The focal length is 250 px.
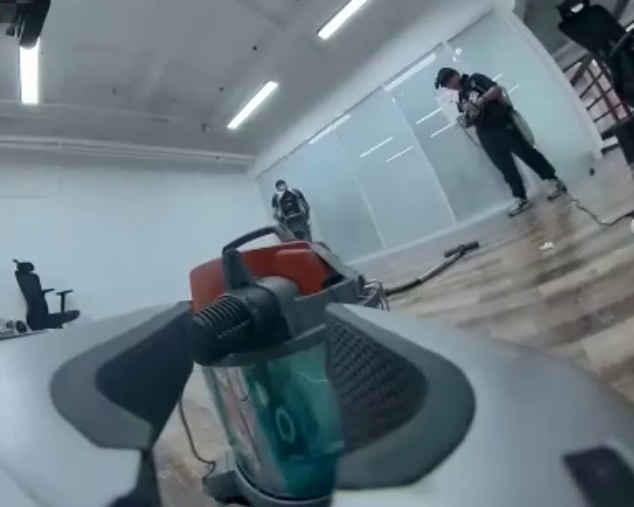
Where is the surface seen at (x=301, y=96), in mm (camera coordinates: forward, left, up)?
(4326, 199, 3081)

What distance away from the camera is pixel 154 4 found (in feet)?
5.535

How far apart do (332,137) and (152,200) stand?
138.04 inches

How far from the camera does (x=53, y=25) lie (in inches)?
43.77

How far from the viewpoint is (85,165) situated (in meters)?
2.833

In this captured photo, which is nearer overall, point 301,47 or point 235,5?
point 235,5

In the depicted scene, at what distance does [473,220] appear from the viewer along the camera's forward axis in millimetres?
3329

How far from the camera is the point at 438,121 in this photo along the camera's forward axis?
3.221 meters

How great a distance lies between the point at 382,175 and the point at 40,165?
5592mm

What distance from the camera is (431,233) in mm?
3694

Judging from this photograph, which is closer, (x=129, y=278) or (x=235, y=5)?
(x=235, y=5)

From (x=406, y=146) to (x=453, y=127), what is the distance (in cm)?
71.9

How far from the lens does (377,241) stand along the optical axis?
420.1 cm

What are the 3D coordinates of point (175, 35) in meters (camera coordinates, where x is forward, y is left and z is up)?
(2.310, 1.937, 3.113)

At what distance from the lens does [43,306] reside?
82.31 inches

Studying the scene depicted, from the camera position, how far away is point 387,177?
12.647 ft

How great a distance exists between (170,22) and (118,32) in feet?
2.590

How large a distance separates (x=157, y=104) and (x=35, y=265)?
3.554 metres

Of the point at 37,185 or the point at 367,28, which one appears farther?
the point at 367,28

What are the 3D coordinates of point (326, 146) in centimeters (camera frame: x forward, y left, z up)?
(430.6, -22.2, 192.8)

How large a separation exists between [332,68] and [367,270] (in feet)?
11.716
